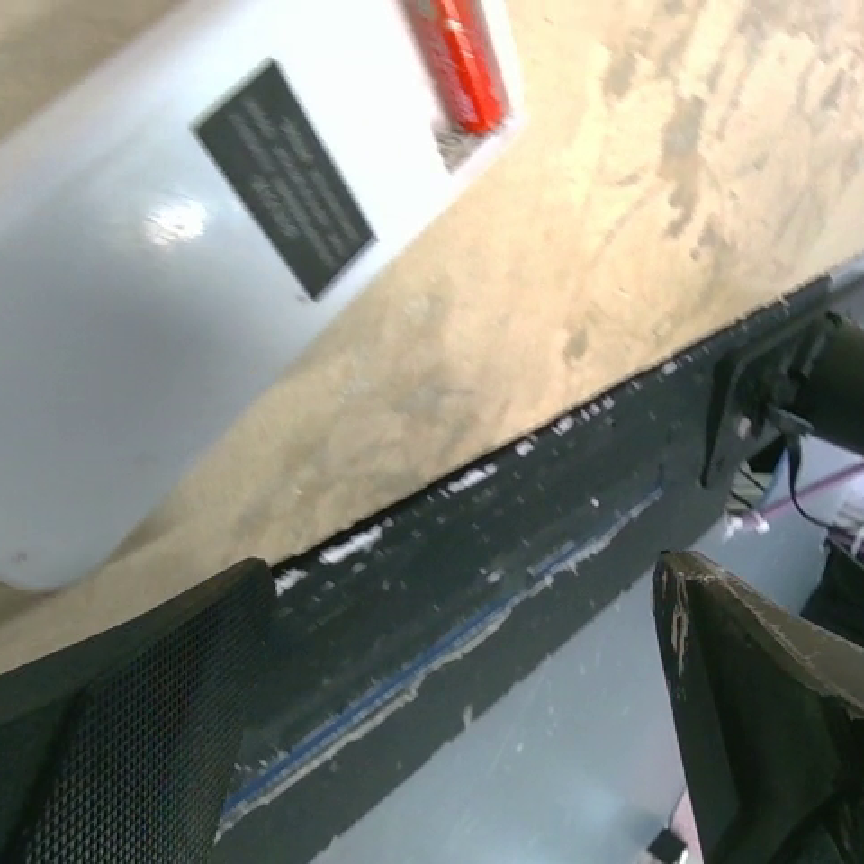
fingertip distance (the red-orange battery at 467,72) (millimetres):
94
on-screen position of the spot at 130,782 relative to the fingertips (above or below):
below
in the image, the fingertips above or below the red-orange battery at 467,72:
below
